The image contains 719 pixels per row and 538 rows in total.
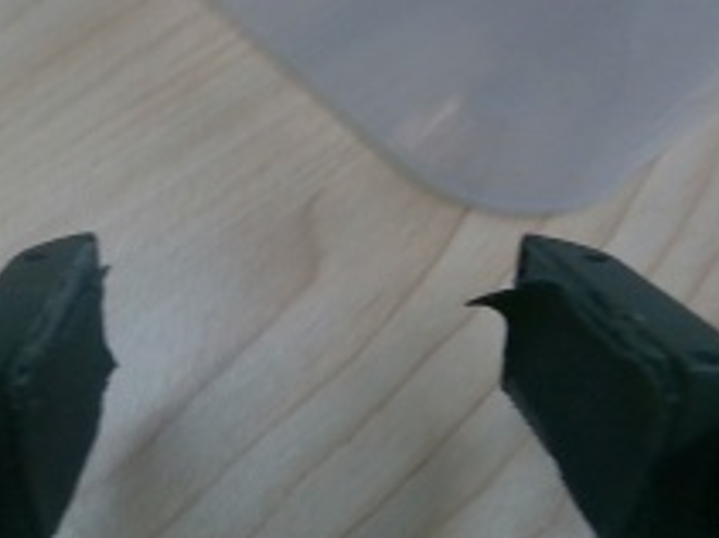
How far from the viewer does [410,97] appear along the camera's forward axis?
0.152 metres

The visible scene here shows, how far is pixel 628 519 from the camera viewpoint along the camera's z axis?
0.256 feet

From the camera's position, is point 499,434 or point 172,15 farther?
point 172,15

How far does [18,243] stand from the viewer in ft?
0.412

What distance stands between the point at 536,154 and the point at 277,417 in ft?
0.236

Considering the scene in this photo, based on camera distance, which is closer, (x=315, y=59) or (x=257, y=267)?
(x=257, y=267)

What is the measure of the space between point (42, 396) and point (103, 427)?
42mm

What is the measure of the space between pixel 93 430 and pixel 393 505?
46 mm

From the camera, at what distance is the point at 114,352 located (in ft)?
0.387

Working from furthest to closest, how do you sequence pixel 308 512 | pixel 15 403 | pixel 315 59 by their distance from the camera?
pixel 315 59 > pixel 308 512 > pixel 15 403

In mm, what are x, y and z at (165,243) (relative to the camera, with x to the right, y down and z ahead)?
(-35, -5, 129)

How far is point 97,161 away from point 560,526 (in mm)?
102

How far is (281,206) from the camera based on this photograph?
13.6 centimetres

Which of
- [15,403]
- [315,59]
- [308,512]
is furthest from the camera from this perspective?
[315,59]

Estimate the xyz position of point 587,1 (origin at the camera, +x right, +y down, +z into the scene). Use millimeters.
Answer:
(49, -58, 171)

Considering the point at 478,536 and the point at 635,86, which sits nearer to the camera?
the point at 478,536

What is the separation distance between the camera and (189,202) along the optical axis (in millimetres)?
134

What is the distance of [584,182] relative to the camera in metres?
0.146

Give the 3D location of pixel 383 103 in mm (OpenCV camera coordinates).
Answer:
(4, -33, 150)

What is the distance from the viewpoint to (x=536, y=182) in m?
0.145

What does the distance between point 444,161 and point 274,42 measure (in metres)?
0.045

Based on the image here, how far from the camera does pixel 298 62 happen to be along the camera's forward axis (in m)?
0.153
